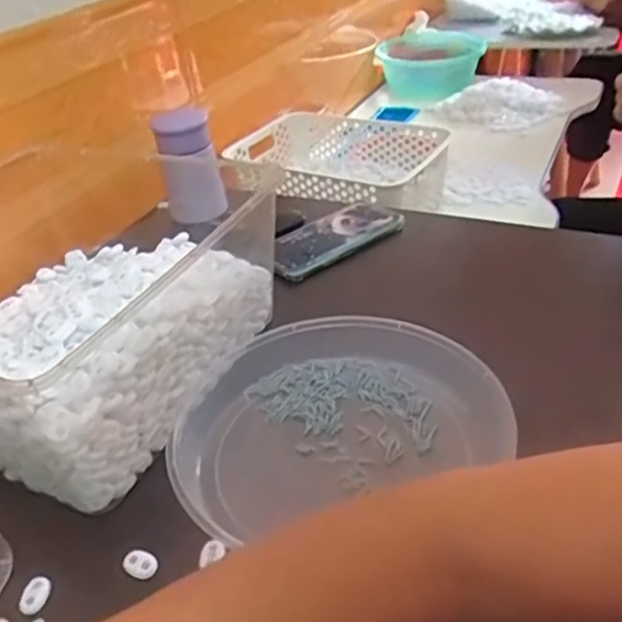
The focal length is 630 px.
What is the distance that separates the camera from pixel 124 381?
1.364 ft

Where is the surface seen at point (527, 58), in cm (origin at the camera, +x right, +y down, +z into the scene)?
(67.0, -78.1, 195.2)

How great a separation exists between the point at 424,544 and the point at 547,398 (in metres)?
0.716

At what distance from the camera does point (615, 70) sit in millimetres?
2007

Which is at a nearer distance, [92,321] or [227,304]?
[92,321]

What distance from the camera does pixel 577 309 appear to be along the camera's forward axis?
0.796 meters

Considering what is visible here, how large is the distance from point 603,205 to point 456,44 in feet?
1.874

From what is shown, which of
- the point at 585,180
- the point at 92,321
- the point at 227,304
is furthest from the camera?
the point at 585,180

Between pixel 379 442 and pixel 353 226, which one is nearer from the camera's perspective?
pixel 379 442

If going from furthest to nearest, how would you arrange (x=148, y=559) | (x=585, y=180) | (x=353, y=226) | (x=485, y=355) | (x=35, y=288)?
(x=585, y=180) → (x=485, y=355) → (x=353, y=226) → (x=35, y=288) → (x=148, y=559)

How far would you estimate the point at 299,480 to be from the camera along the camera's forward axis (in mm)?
441

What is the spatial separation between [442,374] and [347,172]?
598 mm

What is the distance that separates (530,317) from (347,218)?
0.940 ft

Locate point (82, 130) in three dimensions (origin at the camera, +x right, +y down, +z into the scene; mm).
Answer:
(-269, -212, 741)

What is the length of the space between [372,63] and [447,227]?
89.5cm

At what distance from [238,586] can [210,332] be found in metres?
0.240

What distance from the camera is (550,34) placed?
1.522 metres

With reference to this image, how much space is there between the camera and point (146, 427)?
0.451 m

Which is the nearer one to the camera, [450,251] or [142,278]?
[142,278]

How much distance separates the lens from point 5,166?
24.92 inches

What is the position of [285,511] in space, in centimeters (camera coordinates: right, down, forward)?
(-1.7, 13.3, 42.0)

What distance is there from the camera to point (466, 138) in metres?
1.267

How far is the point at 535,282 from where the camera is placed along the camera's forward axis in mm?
777
